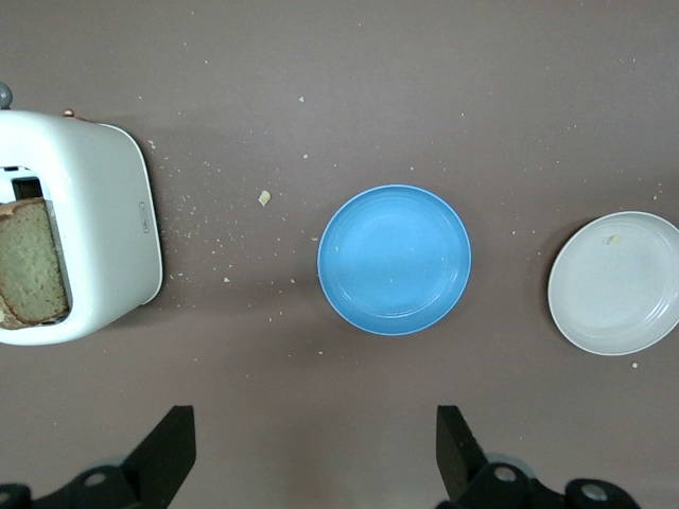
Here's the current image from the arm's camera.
Operator: Could you tell me how far to the left or right the blue plate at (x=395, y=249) is from the fingers, in cm? Digits only. Positive means right.
Robot: 7.8
Operator: vertical distance from gripper axis to the bread slice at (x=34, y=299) (end-effector frame), in cm? Digits only. Use signs: + is up.
Robot: 0.6
Operator: Tool tip moves 40 centimetres along its heading. Still short of the bread slice afterwards? Return a boolean.
Robot: false
Operator: would 100 centimetres of forward travel leave the gripper short of the blue plate
Return a boolean.
Robot: false
Operator: State whether the bread slice appears left or right of the gripper.
Robot: left
Operator: How far vertically does the blue plate sit from the gripper's forward line, in the gripper's own frame, in cm? Digits only. Use signs: + is up.
Robot: 4.1
